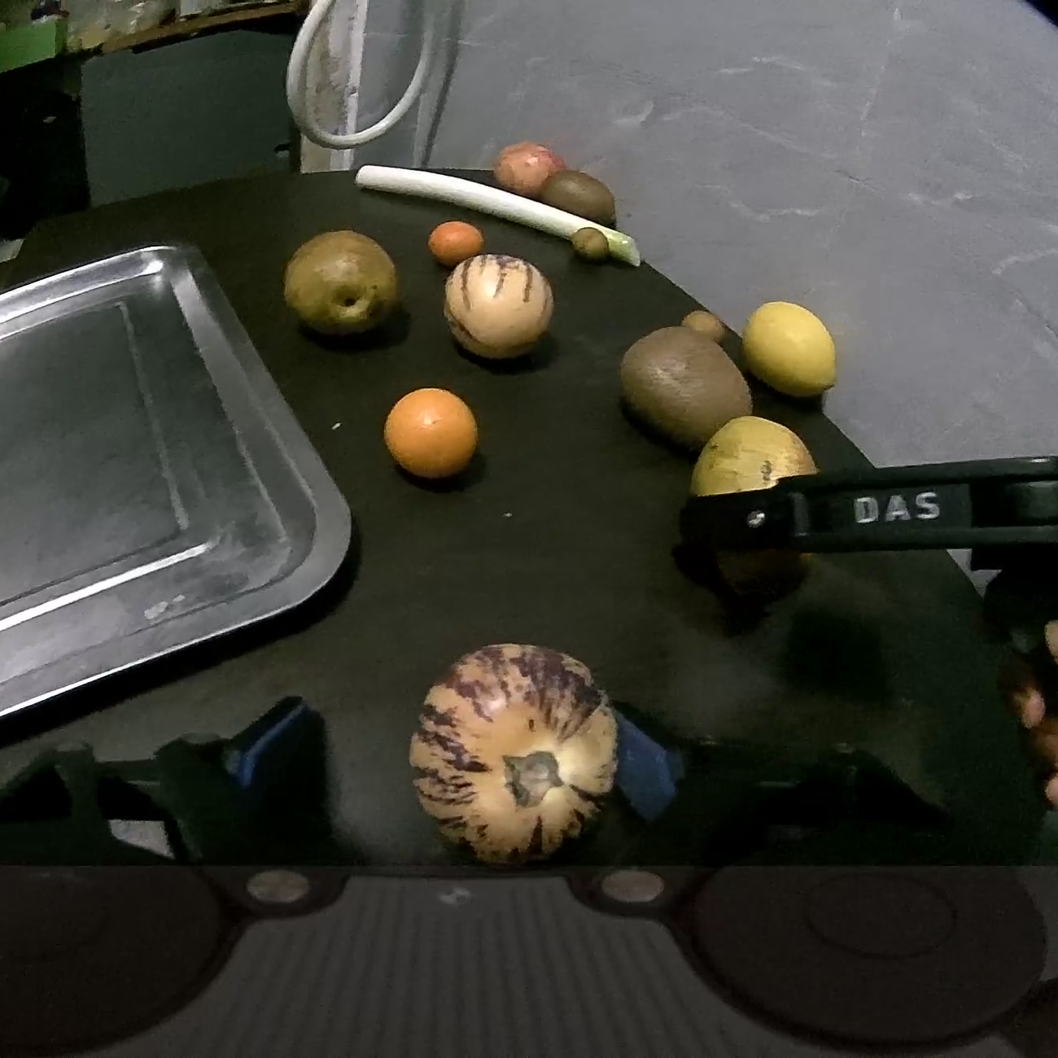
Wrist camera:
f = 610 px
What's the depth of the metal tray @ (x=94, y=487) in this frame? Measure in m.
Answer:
0.21 m.
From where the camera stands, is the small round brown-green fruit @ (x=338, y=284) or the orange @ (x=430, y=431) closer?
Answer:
The orange.
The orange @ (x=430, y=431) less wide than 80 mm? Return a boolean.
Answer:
True
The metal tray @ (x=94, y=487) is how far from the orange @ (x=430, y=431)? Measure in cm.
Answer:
14 cm.
